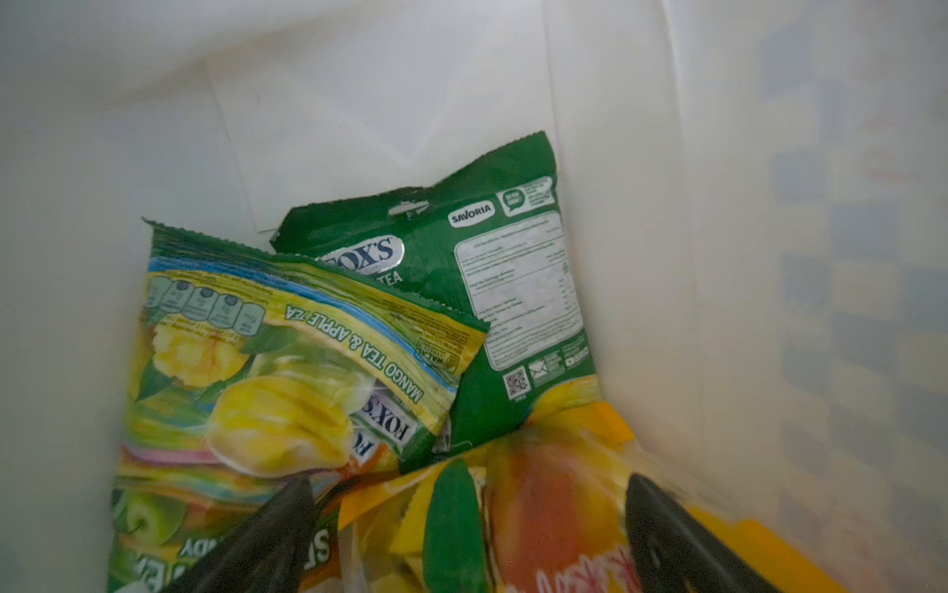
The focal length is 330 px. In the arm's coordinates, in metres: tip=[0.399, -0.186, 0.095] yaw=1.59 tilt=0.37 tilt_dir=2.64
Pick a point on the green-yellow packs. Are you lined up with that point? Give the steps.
Green-yellow packs: pixel (287, 369)
Going straight down, the gripper lands at: (443, 400)
Gap right in the image ≈ -0.062 m
Gap up in the image ≈ 0.020 m
Image right, in the arm's axes = (cos(yaw), sin(yaw)) = (cos(1.59), sin(1.59)) = (-0.019, 1.000)
Image up, in the arm's axes = (-sin(yaw), cos(yaw)) = (-1.000, -0.019)
Move = gap right × image right + gap up × image up = -0.062 × (-0.019, 1.000) + 0.020 × (-1.000, -0.019) = (-0.019, -0.062) m
Goal = tip + move = (0.399, -0.186) + (-0.019, -0.062) = (0.380, -0.248) m
Distance to move = √((-0.019)² + (-0.062)²) = 0.065 m
Lined up (within 0.02 m)? 0.065 ≥ 0.02, so no
